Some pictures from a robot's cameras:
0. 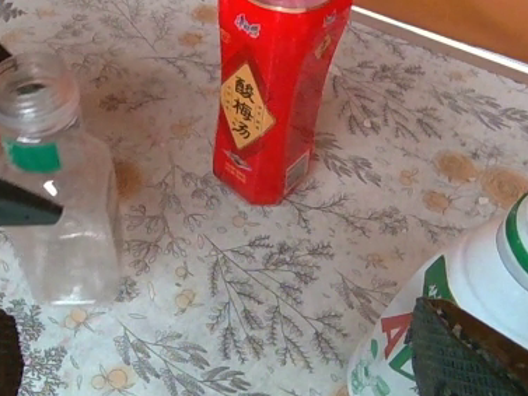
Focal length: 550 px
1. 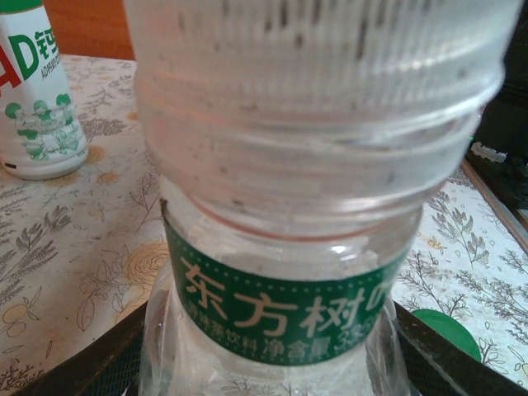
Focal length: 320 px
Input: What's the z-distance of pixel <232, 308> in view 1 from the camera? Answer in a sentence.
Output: It's roughly 0.066 m from the lens.
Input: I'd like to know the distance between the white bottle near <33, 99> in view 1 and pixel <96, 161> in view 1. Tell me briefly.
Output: approx 0.078 m
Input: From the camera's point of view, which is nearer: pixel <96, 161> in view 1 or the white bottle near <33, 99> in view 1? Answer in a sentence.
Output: I'd say the white bottle near <33, 99> in view 1.
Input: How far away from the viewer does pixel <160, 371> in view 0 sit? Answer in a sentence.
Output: The depth is 0.329 m.
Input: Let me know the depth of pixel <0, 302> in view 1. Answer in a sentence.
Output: It's 0.177 m away.
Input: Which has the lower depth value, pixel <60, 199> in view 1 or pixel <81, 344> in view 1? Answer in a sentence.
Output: That's pixel <81, 344> in view 1.
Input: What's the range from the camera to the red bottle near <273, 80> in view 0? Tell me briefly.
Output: 0.288 m.
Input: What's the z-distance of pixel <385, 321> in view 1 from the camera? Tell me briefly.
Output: 0.077 m.
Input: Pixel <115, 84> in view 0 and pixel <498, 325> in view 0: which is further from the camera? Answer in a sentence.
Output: I'd go with pixel <115, 84> in view 0.
